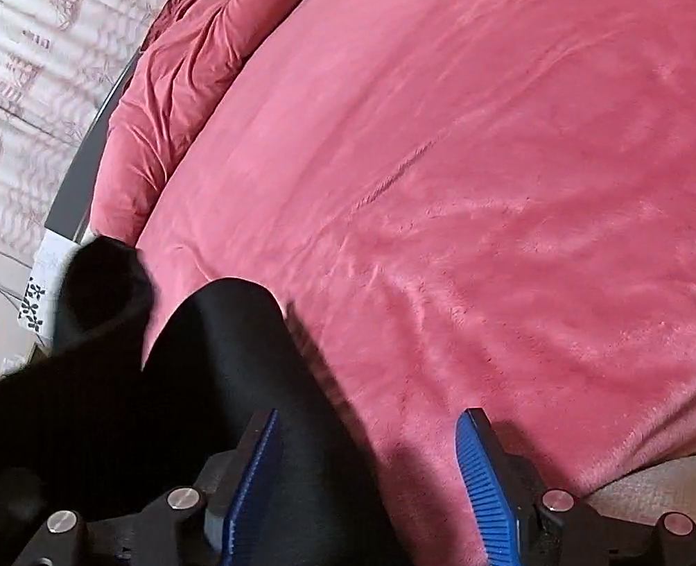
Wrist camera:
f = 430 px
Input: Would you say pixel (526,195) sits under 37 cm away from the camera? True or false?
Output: true
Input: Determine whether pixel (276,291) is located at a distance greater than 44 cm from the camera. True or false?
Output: false
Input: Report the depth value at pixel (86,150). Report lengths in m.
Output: 1.567 m
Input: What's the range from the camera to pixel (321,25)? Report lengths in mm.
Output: 568 mm
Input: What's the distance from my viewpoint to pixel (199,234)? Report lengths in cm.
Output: 49.3 cm
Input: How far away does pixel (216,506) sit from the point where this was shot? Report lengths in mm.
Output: 74 mm
